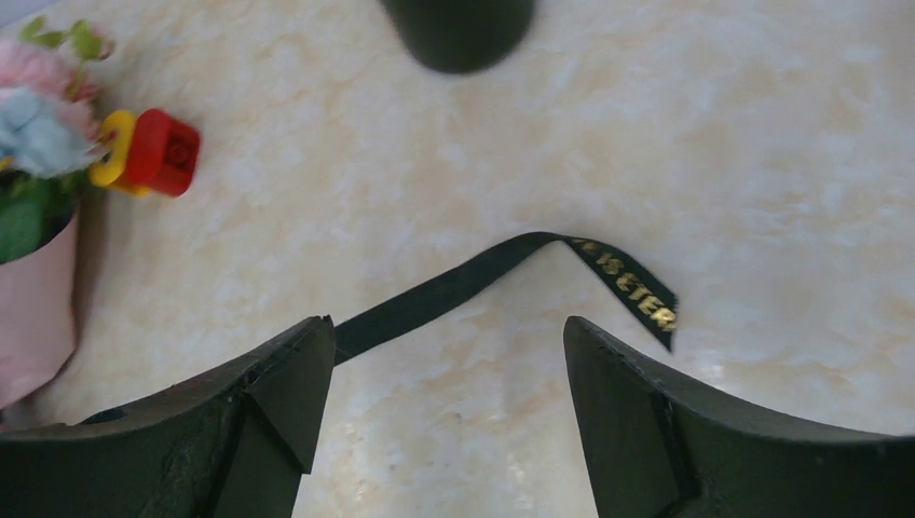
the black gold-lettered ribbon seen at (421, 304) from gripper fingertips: 6 inches
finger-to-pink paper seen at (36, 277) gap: 14 inches
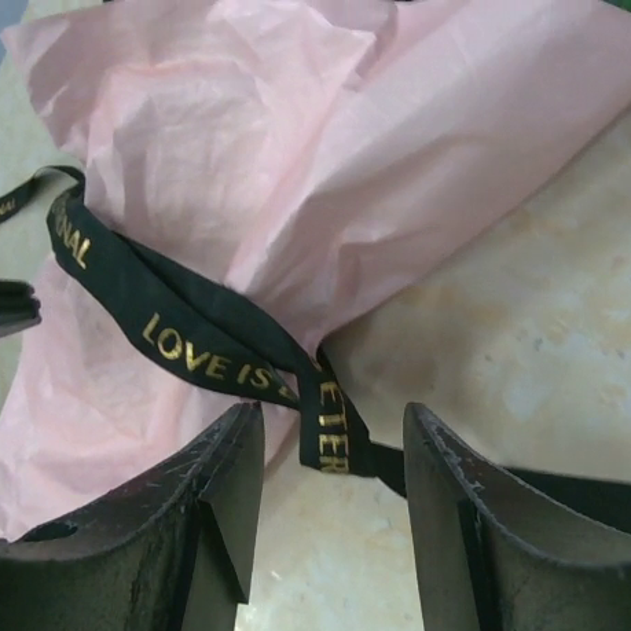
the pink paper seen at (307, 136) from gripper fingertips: 4 inches
